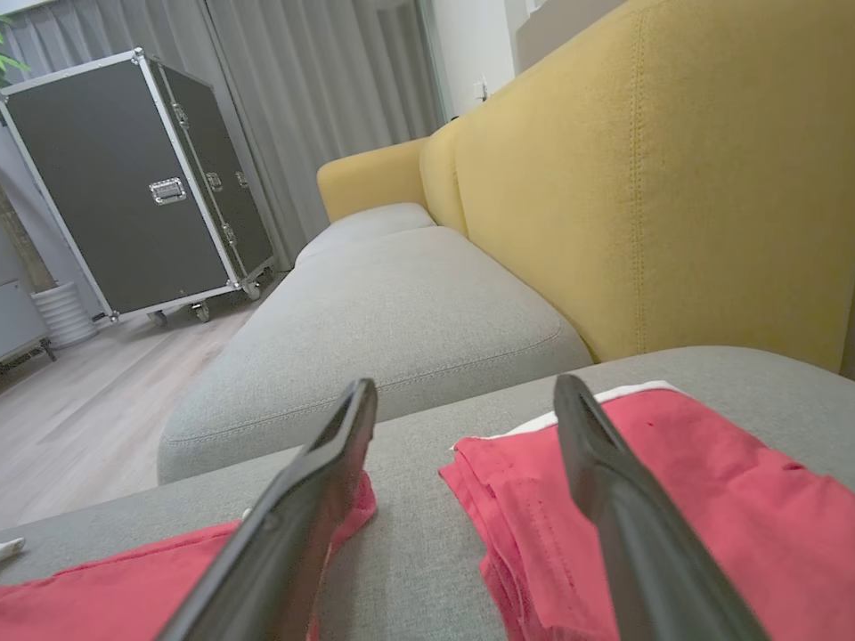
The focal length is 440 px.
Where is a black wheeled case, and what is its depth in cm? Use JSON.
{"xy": [129, 178], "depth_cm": 207.6}
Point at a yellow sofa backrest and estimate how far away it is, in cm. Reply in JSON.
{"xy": [646, 178], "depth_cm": 42.9}
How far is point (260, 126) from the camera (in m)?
3.025
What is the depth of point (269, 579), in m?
0.061
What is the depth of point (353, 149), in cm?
317.5
